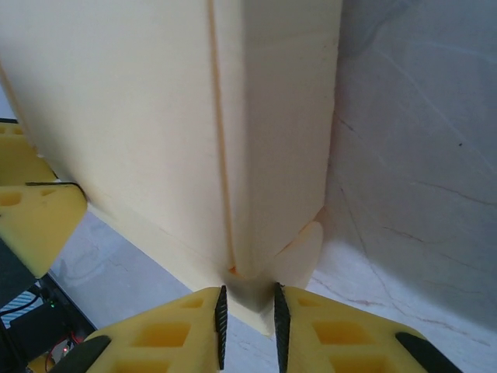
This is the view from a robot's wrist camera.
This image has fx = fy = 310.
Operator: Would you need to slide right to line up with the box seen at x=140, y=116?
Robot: no
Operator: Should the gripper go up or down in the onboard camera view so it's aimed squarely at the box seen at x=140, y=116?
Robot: up
